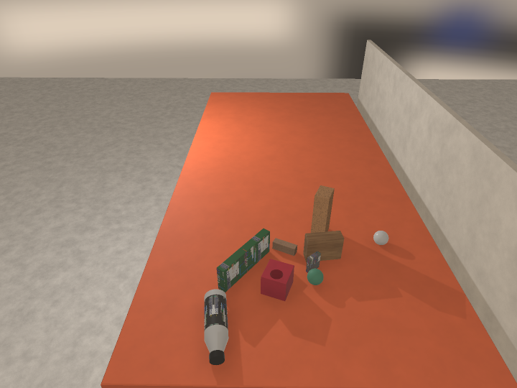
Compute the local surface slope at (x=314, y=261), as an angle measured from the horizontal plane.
about 89 degrees
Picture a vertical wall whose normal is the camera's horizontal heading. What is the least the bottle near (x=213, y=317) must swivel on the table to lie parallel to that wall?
about 83 degrees
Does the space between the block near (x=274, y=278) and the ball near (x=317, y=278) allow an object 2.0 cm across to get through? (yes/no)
yes
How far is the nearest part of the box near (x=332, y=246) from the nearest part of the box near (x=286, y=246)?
about 1.8 cm
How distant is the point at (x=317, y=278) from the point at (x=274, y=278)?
about 10.2 cm
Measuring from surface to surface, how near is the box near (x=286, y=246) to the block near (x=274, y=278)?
about 8.8 cm
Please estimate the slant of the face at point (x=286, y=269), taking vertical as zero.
about 89 degrees
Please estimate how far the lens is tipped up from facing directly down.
about 56 degrees
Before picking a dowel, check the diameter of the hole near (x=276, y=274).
about 3.1 cm
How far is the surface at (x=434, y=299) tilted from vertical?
about 90 degrees
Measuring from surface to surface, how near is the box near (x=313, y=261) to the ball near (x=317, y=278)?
about 1.0 cm
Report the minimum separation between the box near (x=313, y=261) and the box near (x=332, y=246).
about 1.2 cm
